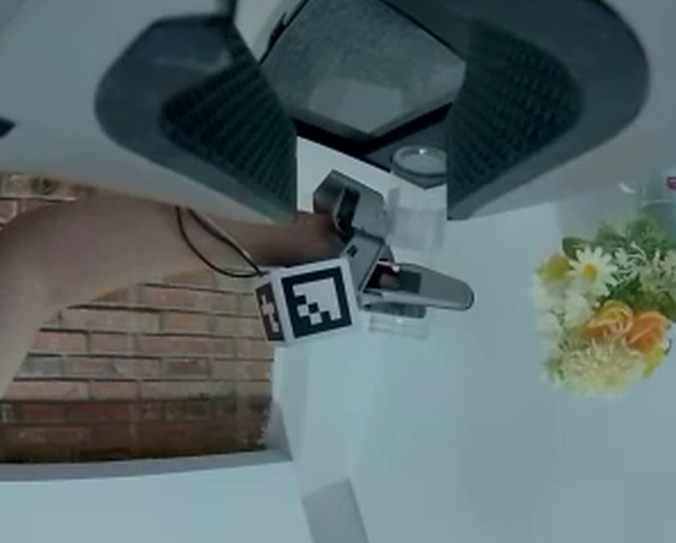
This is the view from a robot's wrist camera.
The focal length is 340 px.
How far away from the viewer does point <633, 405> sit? Maybe 0.305 m.
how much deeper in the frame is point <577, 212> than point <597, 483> Close to 0.132 m.
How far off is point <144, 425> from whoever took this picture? About 0.760 m from the camera.
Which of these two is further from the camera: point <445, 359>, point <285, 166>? It would be point <445, 359>.
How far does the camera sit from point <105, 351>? 0.743 m.
